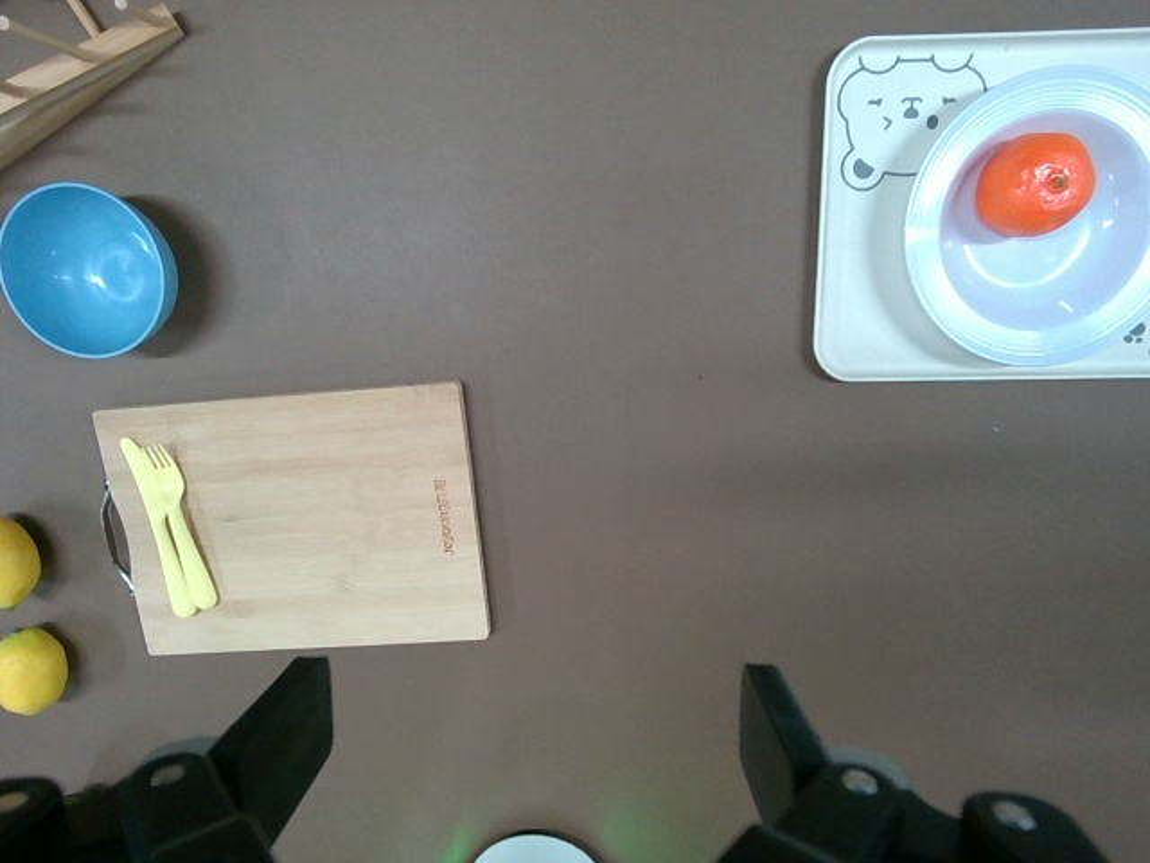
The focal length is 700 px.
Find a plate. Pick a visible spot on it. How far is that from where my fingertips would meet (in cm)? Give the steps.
Where the fingertips would meet: pixel (536, 702), depth ~ 16.4 cm
Plate: pixel (1052, 297), depth ~ 57.2 cm
Forward = object depth - fingertip depth = 57.2 - 16.4 = 40.8 cm
Right of the fingertips ~ 40.1 cm
Down from the fingertips ~ -18.0 cm
Distance = sqrt(forward**2 + right**2 + down**2) = sqrt(40.8**2 + 40.1**2 + (-18.0)**2) = 60.0 cm
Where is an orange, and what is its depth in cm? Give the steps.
Location: (1035, 184)
Edges: (1035, 133), (1035, 234)
Apparent size = 234 - 133 = 101 px
Physical size ~ 7.2 cm
Distance from the camera = focal length * physical size / apparent size = 700 * 7.2 / 101 = 49.9 cm
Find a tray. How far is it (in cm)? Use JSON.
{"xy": [875, 333], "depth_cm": 58.2}
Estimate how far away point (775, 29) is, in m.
0.539
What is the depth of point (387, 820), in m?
0.703
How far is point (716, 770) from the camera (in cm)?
67.8
